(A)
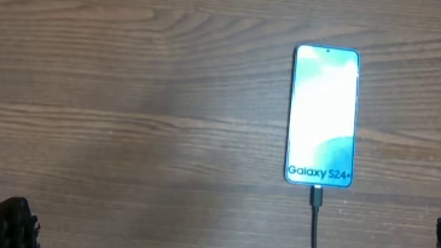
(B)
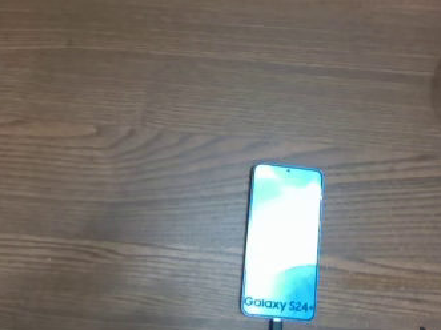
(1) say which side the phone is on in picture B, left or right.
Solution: Right.
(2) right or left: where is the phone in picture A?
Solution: Right.
